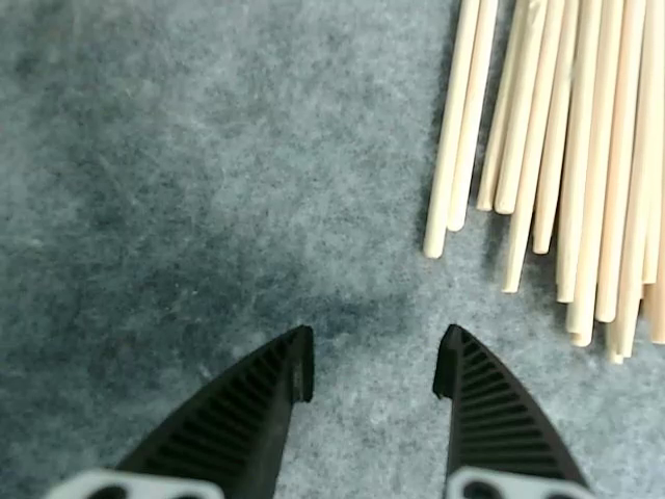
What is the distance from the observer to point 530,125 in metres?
0.139

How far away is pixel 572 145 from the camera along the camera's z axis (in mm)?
138

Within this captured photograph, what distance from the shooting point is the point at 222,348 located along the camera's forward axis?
0.129 m

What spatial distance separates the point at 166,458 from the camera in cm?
8.0

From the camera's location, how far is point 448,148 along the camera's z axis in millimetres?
140

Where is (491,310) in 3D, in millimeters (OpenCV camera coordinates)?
(44, 18, 139)

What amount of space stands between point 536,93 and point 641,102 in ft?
0.105

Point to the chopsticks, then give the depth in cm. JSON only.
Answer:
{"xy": [582, 156], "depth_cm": 13.6}

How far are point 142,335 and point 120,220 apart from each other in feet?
0.106

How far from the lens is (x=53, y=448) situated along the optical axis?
12.1 centimetres

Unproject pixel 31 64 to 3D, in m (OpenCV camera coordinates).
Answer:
(-0.090, -0.053, 0.135)

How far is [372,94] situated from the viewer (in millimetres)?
144

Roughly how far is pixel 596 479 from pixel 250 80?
0.155m

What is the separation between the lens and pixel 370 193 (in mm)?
140
